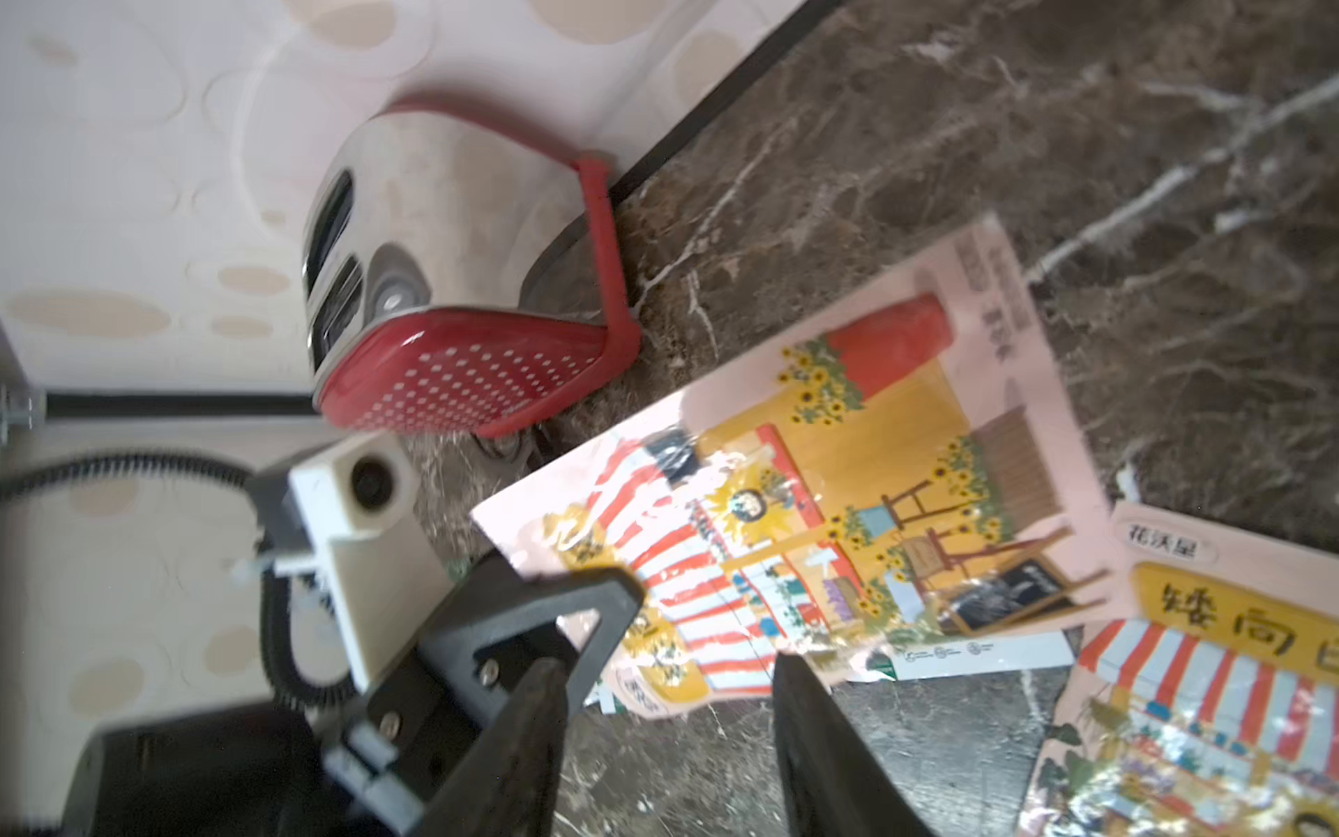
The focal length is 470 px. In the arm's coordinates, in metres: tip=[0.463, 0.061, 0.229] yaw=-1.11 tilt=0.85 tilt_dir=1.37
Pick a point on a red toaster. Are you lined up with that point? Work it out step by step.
Red toaster: pixel (449, 290)
Spot straight below the gripper: (814, 596)
Gap right in the picture ≈ -0.234 m
Gap up in the picture ≈ 0.127 m
Picture right, in the arm's axes = (cos(yaw), sin(yaw)) = (cos(-1.11), sin(-1.11)) = (0.445, -0.896)
Picture up, in the arm's axes = (-sin(yaw), cos(yaw)) = (0.896, 0.445)
Move = gap right × picture right + gap up × picture up = -0.234 × (0.445, -0.896) + 0.127 × (0.896, 0.445) = (0.010, 0.266) m
Goal = tip + move = (0.463, 0.061) + (0.010, 0.266) = (0.473, 0.327) m
Distance to move = √(0.010² + 0.266²) = 0.266 m
Lined up (within 0.02 m)? 0.266 ≥ 0.02, so no
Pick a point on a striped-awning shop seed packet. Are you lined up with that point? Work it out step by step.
Striped-awning shop seed packet: pixel (833, 493)
Spot straight below the gripper: (814, 596)
Gap right in the picture ≈ 0.010 m
Gap up in the picture ≈ 0.032 m
Picture right, in the arm's axes = (cos(yaw), sin(yaw)) = (cos(-1.11), sin(-1.11)) = (0.445, -0.896)
Picture up, in the arm's axes = (-sin(yaw), cos(yaw)) = (0.896, 0.445)
Move = gap right × picture right + gap up × picture up = 0.010 × (0.445, -0.896) + 0.032 × (0.896, 0.445) = (0.033, 0.005) m
Goal = tip + move = (0.463, 0.061) + (0.033, 0.005) = (0.496, 0.066) m
Distance to move = √(0.033² + 0.005²) = 0.033 m
Lined up (within 0.02 m)? 0.033 ≥ 0.02, so no
